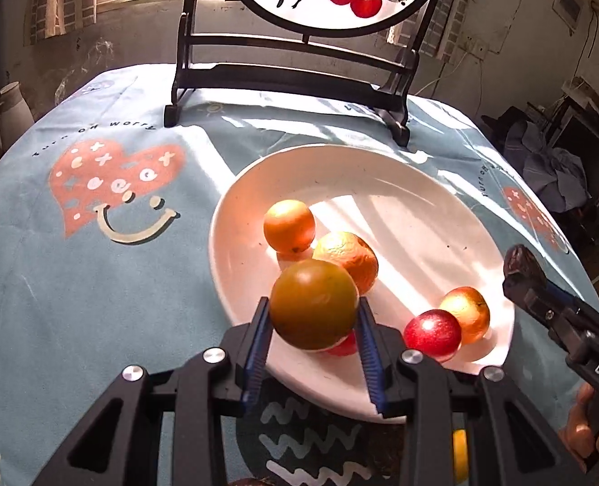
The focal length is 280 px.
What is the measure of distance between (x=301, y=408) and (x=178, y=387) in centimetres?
10.8

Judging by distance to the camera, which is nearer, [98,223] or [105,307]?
[105,307]

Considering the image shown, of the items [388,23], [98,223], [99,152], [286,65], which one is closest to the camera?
[98,223]

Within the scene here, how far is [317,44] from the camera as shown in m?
0.327

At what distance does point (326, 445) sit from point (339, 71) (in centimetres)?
110.4

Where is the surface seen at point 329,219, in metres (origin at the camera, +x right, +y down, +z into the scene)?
(0.027, -0.021, 0.244)

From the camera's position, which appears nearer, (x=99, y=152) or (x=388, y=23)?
(x=99, y=152)

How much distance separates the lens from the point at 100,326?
5.72 inches

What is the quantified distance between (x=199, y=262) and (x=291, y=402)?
0.117 meters

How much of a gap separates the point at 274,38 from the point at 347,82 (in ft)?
0.448

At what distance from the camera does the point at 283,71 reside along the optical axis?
14.05 inches

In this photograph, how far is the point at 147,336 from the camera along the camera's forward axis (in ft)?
0.499

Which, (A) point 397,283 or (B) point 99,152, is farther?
(B) point 99,152

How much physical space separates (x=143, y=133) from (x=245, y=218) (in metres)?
0.202

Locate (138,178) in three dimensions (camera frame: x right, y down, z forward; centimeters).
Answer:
(-15.7, -6.1, 23.3)

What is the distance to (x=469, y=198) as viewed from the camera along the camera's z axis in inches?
12.48

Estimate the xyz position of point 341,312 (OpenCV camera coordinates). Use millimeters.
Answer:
(16, 26, 102)

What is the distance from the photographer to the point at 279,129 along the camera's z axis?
0.326 metres

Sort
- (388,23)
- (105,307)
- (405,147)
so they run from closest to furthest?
(105,307) → (388,23) → (405,147)

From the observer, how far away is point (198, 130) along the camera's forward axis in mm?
293

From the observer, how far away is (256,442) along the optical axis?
129mm

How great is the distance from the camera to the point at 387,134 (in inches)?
15.91
